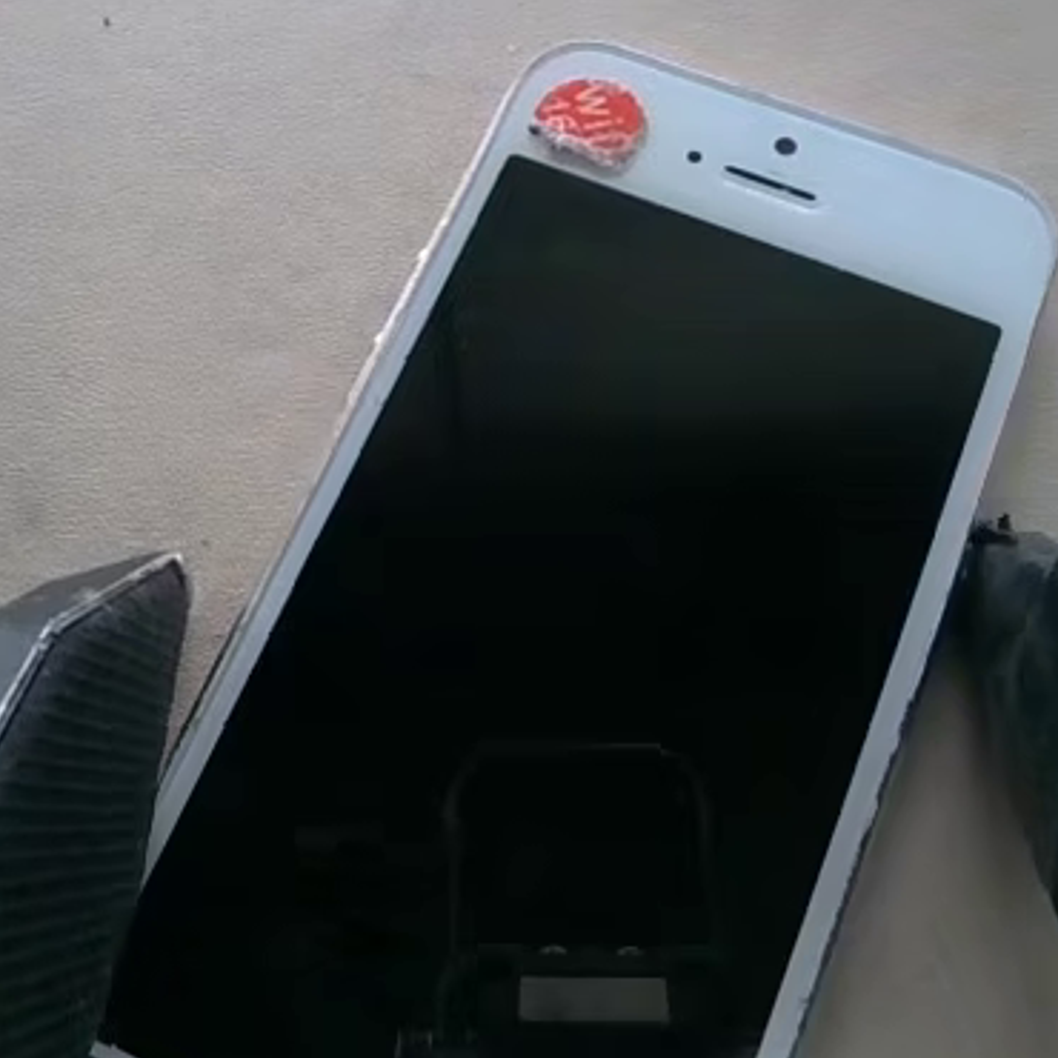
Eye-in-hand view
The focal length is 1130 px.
width (the small red sticker) (cm)	1
